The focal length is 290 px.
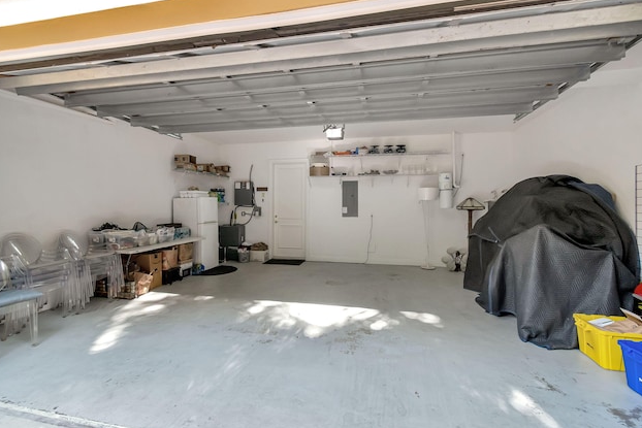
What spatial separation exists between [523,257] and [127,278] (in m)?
5.20

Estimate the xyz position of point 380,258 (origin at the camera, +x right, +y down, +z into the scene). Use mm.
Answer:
(1353, 1012, 6662)

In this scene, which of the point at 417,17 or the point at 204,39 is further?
the point at 204,39

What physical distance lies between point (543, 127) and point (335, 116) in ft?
11.0

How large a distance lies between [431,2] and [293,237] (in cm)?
603

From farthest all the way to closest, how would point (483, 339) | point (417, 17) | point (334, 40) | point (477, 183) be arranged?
point (477, 183), point (483, 339), point (334, 40), point (417, 17)

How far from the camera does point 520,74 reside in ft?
9.68

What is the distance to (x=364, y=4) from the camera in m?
1.55

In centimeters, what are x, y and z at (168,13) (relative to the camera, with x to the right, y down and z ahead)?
(-88, -116, 171)

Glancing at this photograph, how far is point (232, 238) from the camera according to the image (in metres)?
6.95

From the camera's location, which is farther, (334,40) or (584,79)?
(584,79)

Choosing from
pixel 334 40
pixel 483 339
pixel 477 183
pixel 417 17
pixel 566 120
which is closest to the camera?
pixel 417 17

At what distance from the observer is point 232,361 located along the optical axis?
8.22ft

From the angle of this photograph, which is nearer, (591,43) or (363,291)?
(591,43)

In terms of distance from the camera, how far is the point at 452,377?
2253mm

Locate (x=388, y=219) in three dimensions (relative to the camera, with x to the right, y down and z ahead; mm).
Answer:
(1524, 118, 6590)

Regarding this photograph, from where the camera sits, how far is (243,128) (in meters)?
5.00

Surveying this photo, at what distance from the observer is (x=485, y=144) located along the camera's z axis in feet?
20.1

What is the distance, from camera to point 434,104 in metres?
3.81

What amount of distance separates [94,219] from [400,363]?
15.2 feet

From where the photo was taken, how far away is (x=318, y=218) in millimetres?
6981

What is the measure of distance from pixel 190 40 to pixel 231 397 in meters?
2.61

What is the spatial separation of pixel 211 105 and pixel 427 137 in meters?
4.55
